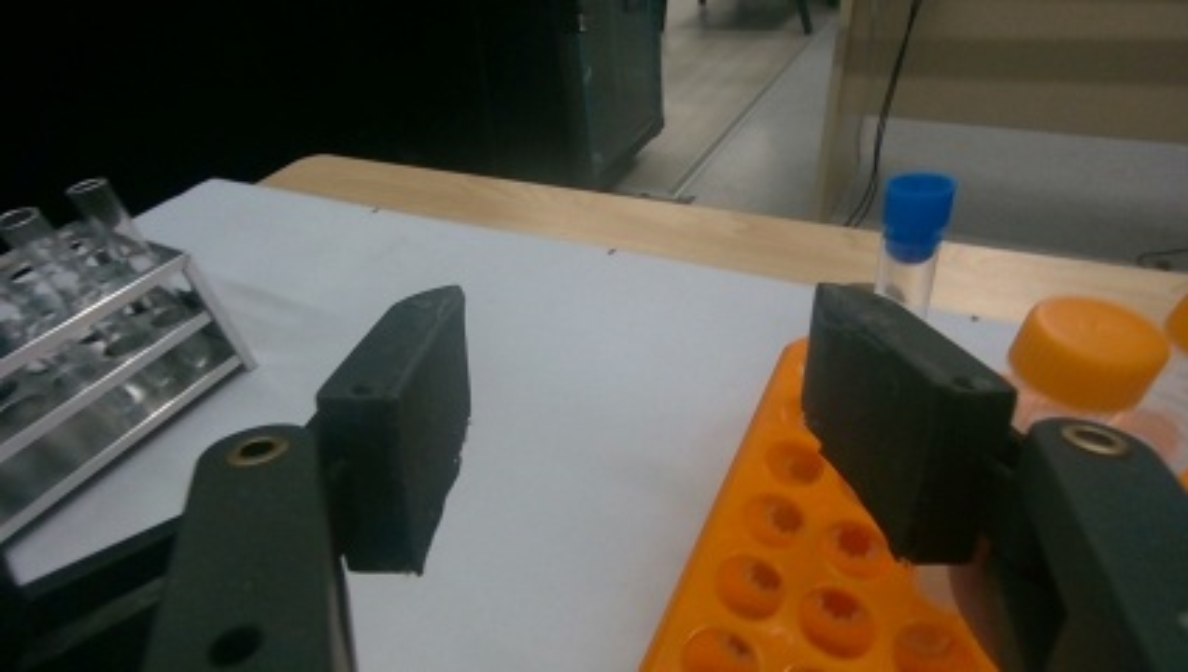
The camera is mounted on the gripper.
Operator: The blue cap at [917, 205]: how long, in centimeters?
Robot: 2.1 centimeters
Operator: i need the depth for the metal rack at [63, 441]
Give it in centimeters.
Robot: 26.9 centimeters
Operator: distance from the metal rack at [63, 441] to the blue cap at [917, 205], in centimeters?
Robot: 34.7 centimeters
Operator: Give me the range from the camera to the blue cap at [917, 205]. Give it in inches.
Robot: 5.8 inches
